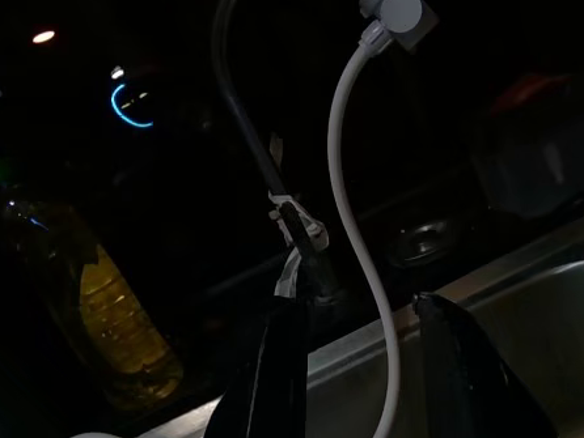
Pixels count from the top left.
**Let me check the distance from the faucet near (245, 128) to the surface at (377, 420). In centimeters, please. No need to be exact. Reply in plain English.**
My estimate is 28 centimeters.

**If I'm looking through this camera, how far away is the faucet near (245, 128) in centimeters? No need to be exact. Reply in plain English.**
Maybe 45 centimeters.

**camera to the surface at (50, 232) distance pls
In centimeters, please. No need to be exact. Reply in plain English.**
Close to 46 centimeters.

